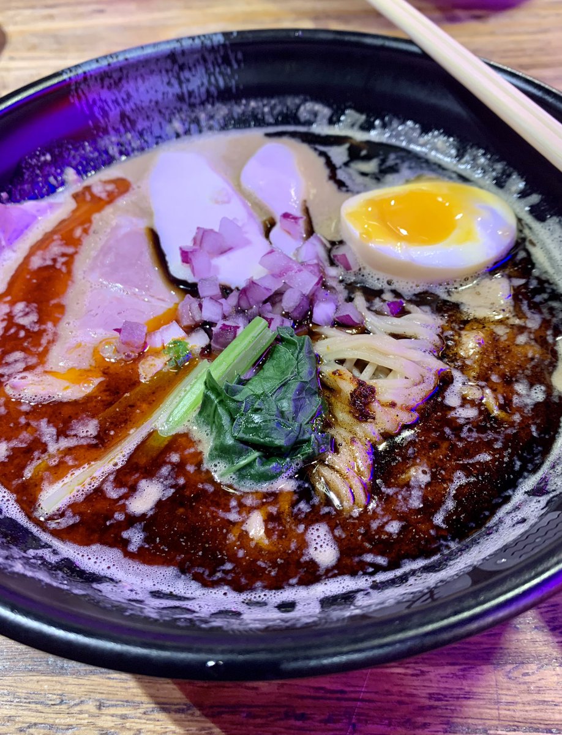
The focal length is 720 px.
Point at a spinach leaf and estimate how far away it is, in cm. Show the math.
Location: (265, 416)
Endpoints: (225, 478), (311, 342)
Size in the image = √((311 - 225)² + (478 - 342)²) = 161 px
Real size ≈ 4.4 cm
Depth = focal length · real size / size in the image = 720 · 4.4 / 161 = 19.7 cm
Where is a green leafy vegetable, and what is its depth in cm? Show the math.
Location: (164, 414)
Endpoints: (36, 513), (267, 330)
Size in the image = √((267 - 36)² + (513 - 330)²) = 295 px
Real size ≈ 8.4 cm
Depth = focal length · real size / size in the image = 720 · 8.4 / 295 = 20.5 cm
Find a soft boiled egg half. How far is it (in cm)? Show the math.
Location: (429, 229)
Endpoints: (341, 226), (515, 231)
Size in the image = √((515 - 341)² + (231 - 226)²) = 174 px
Real size ≈ 5.6 cm
Depth = focal length · real size / size in the image = 720 · 5.6 / 174 = 23.2 cm
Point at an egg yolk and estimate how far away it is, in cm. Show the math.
Location: (414, 217)
Endpoints: (348, 219), (472, 214)
Size in the image = √((472 - 348)² + (219 - 214)²) = 124 px
Real size ≈ 4.0 cm
Depth = focal length · real size / size in the image = 720 · 4.0 / 124 = 23.2 cm
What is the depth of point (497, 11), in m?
0.315
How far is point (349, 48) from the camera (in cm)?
25.8
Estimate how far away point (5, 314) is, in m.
0.231
